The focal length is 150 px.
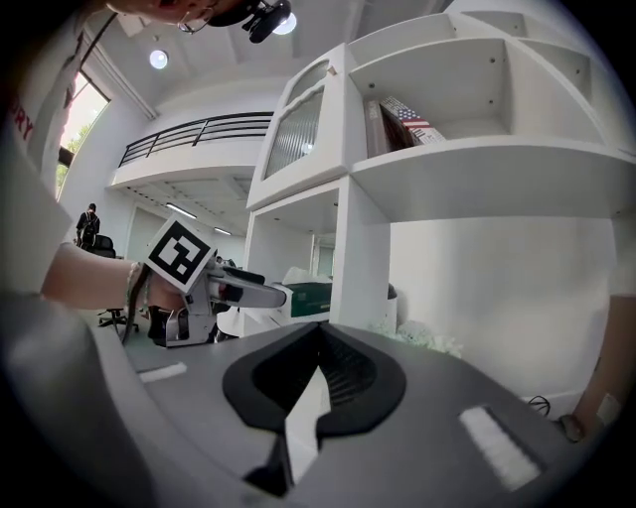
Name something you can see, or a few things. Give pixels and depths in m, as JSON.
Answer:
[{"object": "pack", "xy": [311, 295], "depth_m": 0.257}]

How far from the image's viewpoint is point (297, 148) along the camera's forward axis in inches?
10.69

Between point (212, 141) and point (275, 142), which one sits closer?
point (275, 142)

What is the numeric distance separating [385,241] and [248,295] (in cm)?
27.6

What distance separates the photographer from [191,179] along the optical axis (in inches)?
82.47

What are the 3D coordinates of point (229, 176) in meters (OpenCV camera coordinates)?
(-1.563, -1.305, 2.217)

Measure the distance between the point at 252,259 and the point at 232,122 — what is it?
125.77 inches

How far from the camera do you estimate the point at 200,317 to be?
149 mm

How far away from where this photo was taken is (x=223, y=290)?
0.531ft

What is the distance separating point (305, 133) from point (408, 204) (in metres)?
0.252

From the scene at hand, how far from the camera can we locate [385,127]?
0.797ft

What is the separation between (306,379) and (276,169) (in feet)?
1.211

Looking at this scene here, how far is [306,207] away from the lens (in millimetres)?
288

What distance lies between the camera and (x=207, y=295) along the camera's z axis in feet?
0.500

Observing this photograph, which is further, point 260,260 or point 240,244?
point 240,244

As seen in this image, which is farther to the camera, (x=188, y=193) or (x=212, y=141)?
(x=188, y=193)

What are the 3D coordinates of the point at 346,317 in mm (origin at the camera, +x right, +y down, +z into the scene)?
(34, 84, 178)

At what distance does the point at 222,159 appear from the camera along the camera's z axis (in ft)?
5.740
